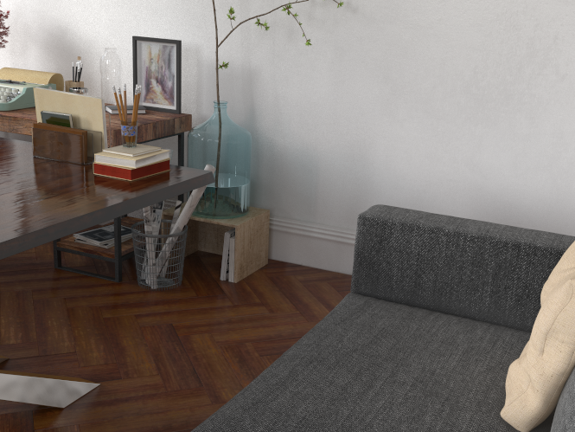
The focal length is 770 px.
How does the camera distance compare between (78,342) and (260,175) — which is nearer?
(78,342)

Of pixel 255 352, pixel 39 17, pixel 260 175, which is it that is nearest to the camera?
pixel 255 352

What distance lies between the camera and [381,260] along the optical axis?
2.71 meters

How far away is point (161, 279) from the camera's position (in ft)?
12.3

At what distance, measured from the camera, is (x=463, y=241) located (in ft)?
8.40

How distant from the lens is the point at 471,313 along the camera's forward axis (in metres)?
2.61

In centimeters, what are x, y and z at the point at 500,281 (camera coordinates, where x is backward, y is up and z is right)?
(-253, -22, 72)

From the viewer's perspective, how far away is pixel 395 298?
272 centimetres

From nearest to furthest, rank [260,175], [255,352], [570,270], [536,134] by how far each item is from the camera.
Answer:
[570,270] → [255,352] → [536,134] → [260,175]

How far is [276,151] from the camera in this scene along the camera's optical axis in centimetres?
404

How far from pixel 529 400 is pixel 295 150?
7.78ft

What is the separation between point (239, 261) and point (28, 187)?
1.51 meters

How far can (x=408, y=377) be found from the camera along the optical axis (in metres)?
2.08

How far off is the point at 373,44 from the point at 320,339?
6.04ft

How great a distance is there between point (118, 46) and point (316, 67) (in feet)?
3.89

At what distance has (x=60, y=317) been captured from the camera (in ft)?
10.9

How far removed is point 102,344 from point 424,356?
1.44m

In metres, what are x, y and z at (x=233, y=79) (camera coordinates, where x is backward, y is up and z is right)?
(-4.05, 0.71, -0.28)

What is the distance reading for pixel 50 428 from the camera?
2.49m

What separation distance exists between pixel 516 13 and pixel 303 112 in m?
1.15

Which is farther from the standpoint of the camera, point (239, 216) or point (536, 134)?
point (239, 216)

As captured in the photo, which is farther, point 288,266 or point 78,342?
point 288,266

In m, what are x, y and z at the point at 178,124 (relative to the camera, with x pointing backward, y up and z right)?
(-3.95, 0.46, -0.55)
